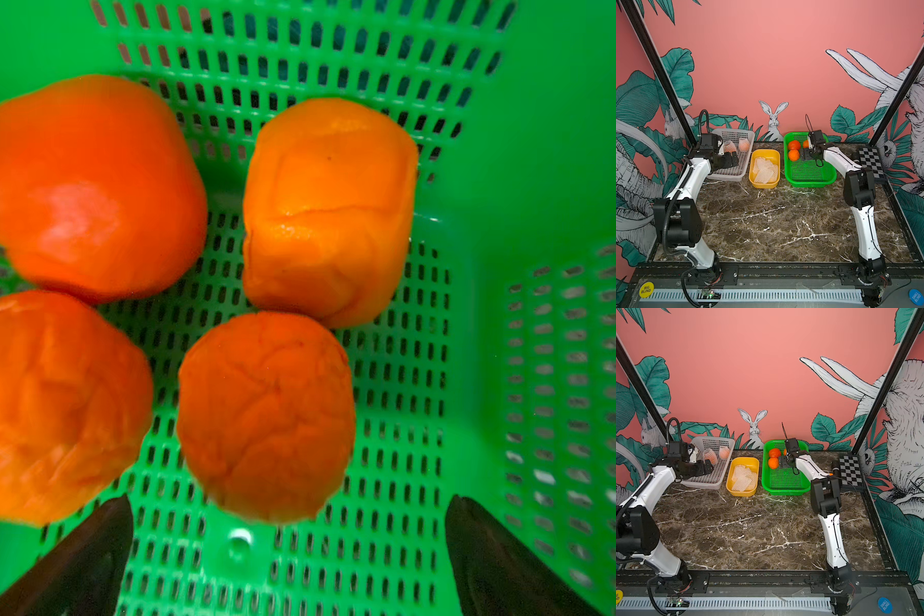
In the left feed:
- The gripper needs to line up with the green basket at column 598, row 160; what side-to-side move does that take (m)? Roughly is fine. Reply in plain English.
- The arm's lateral step to align the jaws with the green basket at column 598, row 160 is 0.10 m to the right.
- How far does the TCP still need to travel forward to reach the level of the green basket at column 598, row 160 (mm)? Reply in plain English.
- The approach depth from the fingertips to the green basket at column 598, row 160 is about 56 mm.
